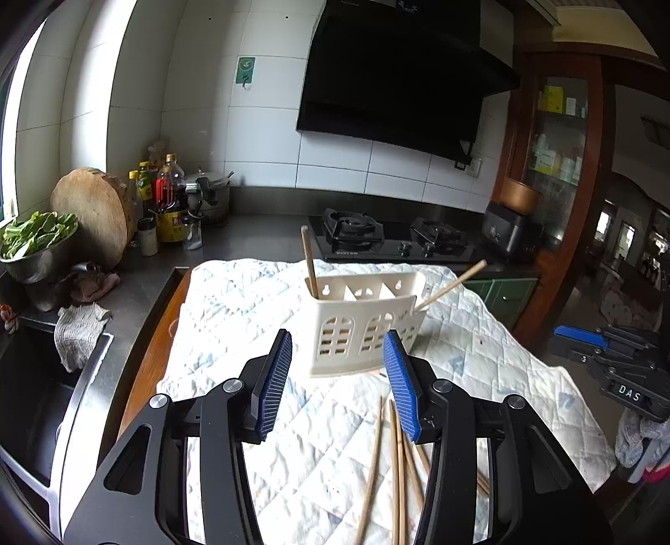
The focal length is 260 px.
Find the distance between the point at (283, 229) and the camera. Estimated at 0.950 metres.
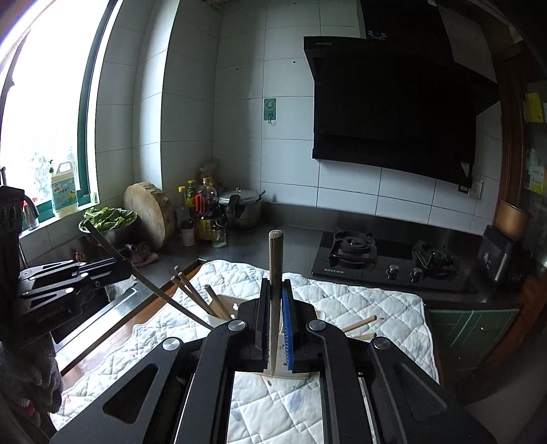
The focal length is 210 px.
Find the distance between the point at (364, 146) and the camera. Estimated at 0.865 metres.
